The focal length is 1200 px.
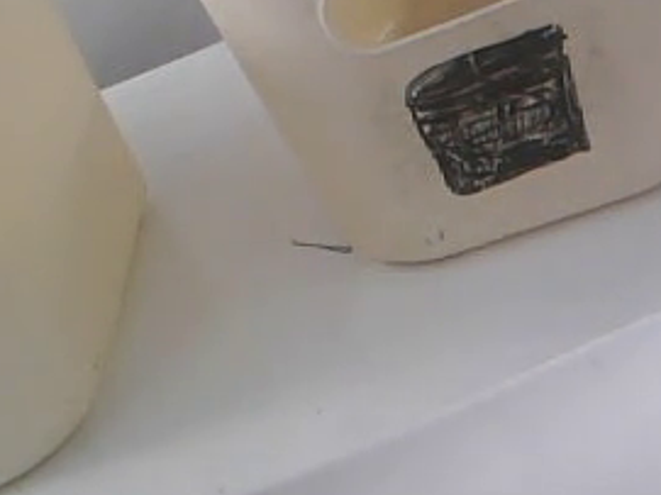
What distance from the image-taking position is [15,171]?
45.5 centimetres

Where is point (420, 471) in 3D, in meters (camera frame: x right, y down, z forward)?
(0.028, 0.069, 0.366)

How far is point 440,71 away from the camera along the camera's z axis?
1.277 feet

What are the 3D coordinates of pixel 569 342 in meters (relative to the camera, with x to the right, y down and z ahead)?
(0.078, 0.031, 0.392)

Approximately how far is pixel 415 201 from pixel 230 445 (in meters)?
0.11

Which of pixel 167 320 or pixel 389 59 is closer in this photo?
pixel 389 59

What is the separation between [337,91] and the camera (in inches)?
15.52

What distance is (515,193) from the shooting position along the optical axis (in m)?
0.43

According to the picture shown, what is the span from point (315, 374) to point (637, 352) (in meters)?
0.13

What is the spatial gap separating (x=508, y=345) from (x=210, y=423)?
0.11 meters

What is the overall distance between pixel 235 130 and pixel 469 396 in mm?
283

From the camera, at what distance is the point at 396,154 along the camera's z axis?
0.41 meters

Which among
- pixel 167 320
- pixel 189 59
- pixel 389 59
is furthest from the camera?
pixel 189 59

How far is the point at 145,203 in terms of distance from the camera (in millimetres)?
602

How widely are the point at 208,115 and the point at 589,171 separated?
0.29 meters

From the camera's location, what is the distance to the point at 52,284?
464 millimetres

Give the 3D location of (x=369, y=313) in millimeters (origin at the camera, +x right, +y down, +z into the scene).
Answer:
(15, 25, 451)

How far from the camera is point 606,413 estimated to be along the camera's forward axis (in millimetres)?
353

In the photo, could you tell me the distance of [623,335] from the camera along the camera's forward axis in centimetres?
35.8

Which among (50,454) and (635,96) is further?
(50,454)

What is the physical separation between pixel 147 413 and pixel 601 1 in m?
0.22

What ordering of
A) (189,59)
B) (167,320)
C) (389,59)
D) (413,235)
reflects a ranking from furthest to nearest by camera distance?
(189,59) → (167,320) → (413,235) → (389,59)

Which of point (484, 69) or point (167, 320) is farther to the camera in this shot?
point (167, 320)
